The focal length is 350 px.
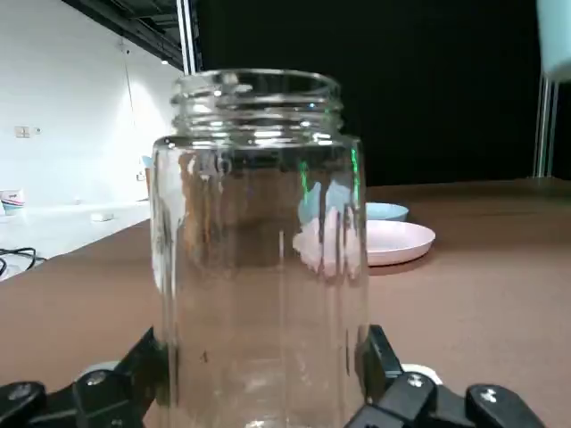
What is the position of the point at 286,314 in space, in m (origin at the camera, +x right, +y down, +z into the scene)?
(0.000, 0.031, 0.114)

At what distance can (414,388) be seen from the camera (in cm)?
9.3

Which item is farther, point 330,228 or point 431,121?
point 431,121

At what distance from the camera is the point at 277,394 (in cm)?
11.7

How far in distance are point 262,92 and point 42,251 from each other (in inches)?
26.58

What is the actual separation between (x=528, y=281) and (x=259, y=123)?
13.99 inches

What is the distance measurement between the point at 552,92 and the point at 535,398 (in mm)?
1230

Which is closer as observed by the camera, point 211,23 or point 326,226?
point 326,226

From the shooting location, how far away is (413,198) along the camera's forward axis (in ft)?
2.91

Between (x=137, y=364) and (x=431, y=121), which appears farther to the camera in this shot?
(x=431, y=121)

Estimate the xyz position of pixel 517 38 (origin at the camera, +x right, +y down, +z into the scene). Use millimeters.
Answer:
(716, -560, 1065)

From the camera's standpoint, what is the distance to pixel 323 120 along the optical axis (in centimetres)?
11.0

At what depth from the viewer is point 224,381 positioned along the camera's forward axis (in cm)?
11.5

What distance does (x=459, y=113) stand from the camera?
1.13 meters

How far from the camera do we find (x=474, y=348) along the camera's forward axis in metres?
0.24

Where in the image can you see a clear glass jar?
(259,241)

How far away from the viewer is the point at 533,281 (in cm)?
34.0

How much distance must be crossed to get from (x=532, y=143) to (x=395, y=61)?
1.714 ft
